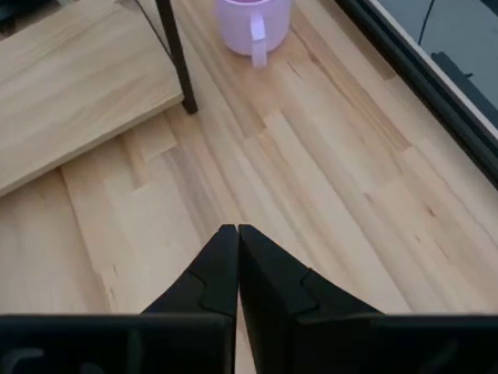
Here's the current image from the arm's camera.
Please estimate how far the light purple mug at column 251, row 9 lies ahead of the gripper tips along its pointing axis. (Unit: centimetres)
Roughly 29.0 cm
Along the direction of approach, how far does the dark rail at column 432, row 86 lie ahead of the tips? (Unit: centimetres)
Roughly 28.7 cm
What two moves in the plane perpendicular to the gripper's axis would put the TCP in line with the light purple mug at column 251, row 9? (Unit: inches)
1.3 in right, then 3.4 in up
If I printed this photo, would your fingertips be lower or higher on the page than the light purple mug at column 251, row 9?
Lower
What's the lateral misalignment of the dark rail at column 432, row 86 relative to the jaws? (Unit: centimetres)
22.4 cm right
